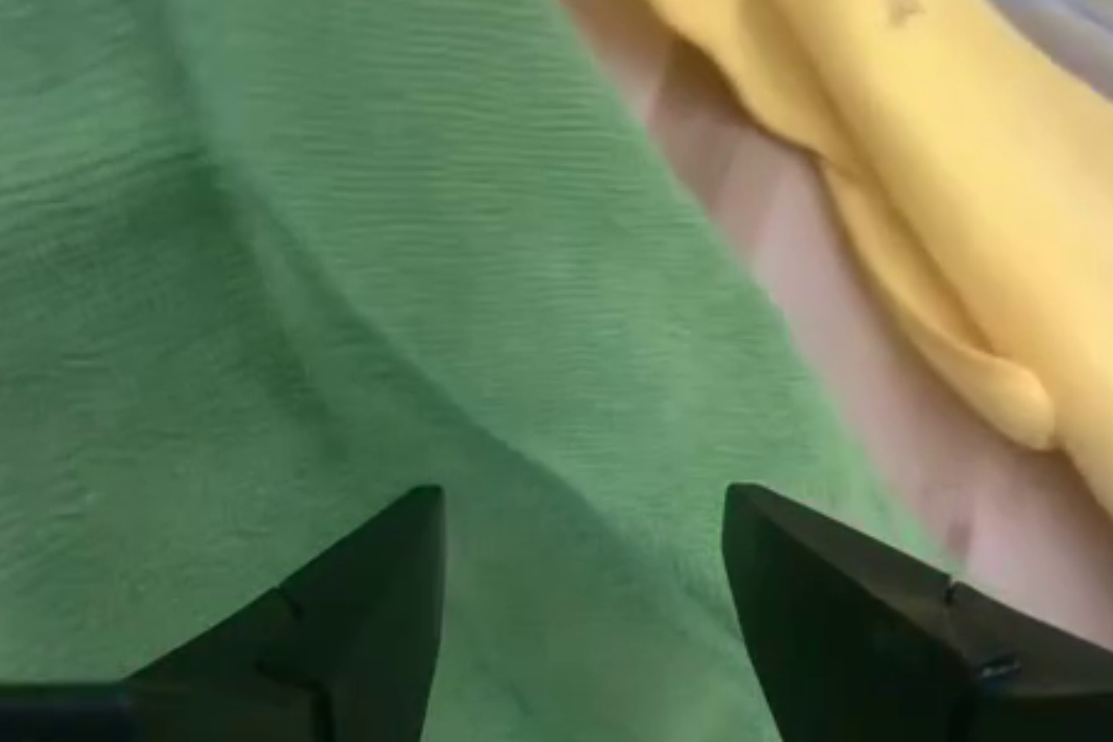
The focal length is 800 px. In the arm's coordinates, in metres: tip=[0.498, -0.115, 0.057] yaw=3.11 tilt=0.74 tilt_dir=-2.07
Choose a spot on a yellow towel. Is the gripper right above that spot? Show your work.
Yellow towel: pixel (1077, 248)
Where the gripper would land: (489, 533)
Offset right in the image ≈ 0.179 m
Offset up in the image ≈ 0.087 m
Image right, in the arm's axes = (cos(yaw), sin(yaw)) = (cos(3.11), sin(3.11)) = (-1.000, 0.032)
Image up, in the arm's axes = (-sin(yaw), cos(yaw)) = (-0.032, -1.000)
Move = offset right * image right + offset up * image up = 0.179 * (-1.000, 0.032) + 0.087 * (-0.032, -1.000) = (-0.182, -0.081) m
Goal = tip + move = (0.498, -0.115) + (-0.182, -0.081) = (0.316, -0.196) m
Length of the move = sqrt((-0.182)^2 + (-0.081)^2) = 0.199 m
Lined up (within 0.02 m)? 0.199 >= 0.02, so no
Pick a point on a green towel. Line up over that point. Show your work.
Green towel: pixel (295, 260)
Where the gripper would land: (489, 533)
Offset right in the image ≈ -0.038 m
Offset up in the image ≈ 0.044 m
Image right, in the arm's axes = (cos(yaw), sin(yaw)) = (cos(3.11), sin(3.11)) = (-1.000, 0.032)
Image up, in the arm's axes = (-sin(yaw), cos(yaw)) = (-0.032, -1.000)
Move = offset right * image right + offset up * image up = -0.038 * (-1.000, 0.032) + 0.044 * (-0.032, -1.000) = (0.037, -0.045) m
Goal = tip + move = (0.498, -0.115) + (0.037, -0.045) = (0.535, -0.160) m
Length of the move = sqrt(0.037^2 + (-0.045)^2) = 0.058 m
Already lined up (within 0.02 m)? 0.058 >= 0.02, so no
